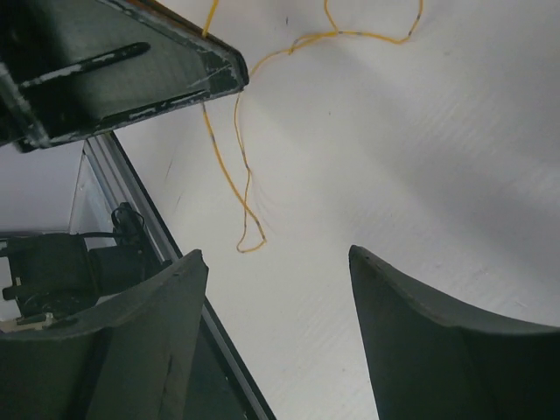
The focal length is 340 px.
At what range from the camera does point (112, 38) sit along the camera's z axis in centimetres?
12.4

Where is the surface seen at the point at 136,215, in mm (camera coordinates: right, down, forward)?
(-198, 6, 477)

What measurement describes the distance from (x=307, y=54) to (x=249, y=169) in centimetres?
10.7

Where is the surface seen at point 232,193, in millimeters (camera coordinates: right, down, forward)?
(-44, -17, 329)

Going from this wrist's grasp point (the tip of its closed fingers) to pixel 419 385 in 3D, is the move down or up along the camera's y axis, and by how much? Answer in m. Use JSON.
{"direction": "down", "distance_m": 0.022}

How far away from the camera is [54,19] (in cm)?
12.3

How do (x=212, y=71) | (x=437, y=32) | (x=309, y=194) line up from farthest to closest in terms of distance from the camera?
(x=309, y=194)
(x=437, y=32)
(x=212, y=71)

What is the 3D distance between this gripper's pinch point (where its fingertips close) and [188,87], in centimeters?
7.5

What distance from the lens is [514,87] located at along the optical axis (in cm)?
16.9

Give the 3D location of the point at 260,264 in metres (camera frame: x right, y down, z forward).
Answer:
(-0.016, 0.048, 0.307)

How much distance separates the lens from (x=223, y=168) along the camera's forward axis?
33.7 cm

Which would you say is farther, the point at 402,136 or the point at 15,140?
the point at 402,136

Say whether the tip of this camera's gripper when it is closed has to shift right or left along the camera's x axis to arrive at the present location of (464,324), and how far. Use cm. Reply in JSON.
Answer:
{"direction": "right", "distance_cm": 3.9}

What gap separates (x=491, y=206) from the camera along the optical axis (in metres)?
0.178

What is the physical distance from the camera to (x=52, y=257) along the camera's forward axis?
1.210 ft

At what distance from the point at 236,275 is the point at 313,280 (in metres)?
0.096

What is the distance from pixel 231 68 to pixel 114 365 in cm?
10.3

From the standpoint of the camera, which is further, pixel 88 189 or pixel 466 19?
pixel 88 189

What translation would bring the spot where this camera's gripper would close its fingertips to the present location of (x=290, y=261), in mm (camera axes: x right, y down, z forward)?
(12, 23, 132)

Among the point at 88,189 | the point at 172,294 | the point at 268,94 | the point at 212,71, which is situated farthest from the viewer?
the point at 88,189

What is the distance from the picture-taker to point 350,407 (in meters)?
0.247

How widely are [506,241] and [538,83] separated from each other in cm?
7.8

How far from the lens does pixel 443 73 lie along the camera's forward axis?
0.628 feet

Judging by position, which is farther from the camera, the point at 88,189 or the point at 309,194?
the point at 88,189

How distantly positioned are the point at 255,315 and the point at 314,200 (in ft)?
0.421

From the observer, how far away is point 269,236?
0.297 metres
